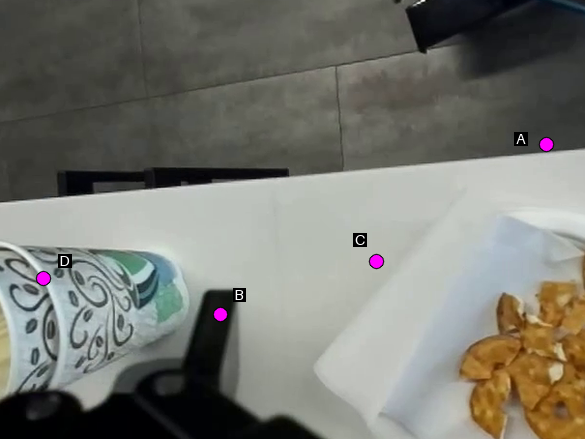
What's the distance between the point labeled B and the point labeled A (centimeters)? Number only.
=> 117.0
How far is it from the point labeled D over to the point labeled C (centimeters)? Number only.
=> 17.0
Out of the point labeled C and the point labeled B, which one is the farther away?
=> point labeled C
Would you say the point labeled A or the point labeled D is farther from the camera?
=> point labeled A
